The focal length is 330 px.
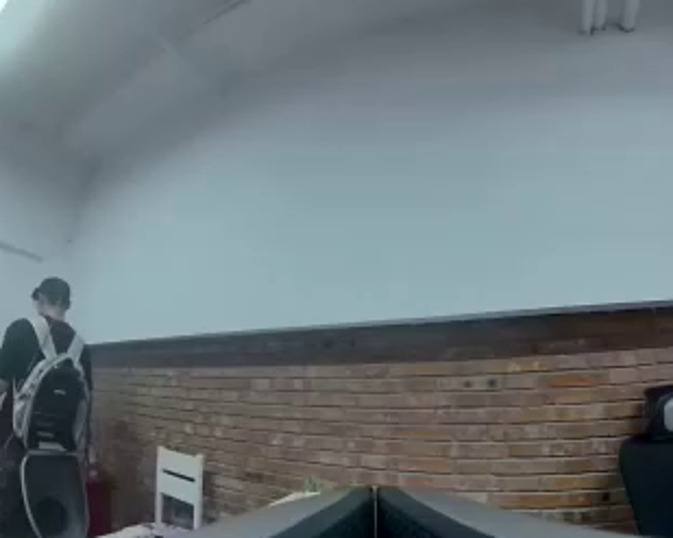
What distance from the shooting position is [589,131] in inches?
39.91

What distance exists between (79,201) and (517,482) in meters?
3.784

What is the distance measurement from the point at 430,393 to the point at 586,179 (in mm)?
961

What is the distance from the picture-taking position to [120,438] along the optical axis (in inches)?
68.98

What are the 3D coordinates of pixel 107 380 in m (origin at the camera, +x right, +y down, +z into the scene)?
(-1.609, 0.707, 1.983)

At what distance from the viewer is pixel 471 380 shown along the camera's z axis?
3.436 ft

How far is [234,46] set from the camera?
1.923 meters

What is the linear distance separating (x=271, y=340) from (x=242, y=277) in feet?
1.030

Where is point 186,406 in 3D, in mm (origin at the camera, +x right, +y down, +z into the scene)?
(-814, 700, 1580)

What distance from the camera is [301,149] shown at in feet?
5.224

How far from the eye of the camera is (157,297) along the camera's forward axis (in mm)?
1722

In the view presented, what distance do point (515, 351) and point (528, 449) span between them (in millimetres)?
347

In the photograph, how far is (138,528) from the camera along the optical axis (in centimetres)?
118.0

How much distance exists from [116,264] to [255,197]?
120.0 centimetres

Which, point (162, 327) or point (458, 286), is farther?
point (162, 327)

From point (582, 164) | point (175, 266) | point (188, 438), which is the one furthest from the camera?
point (175, 266)

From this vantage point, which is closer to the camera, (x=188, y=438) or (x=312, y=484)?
(x=312, y=484)

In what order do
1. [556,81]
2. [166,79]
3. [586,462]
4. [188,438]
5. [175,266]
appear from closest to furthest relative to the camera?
1. [586,462]
2. [556,81]
3. [188,438]
4. [175,266]
5. [166,79]

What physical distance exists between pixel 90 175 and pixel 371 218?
299.7 cm

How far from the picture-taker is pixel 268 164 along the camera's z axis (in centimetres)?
165.9

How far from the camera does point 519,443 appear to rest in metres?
0.895

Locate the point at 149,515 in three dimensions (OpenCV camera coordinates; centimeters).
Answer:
(-114.5, 137.0, 146.6)

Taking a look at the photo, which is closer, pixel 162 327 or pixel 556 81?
pixel 556 81
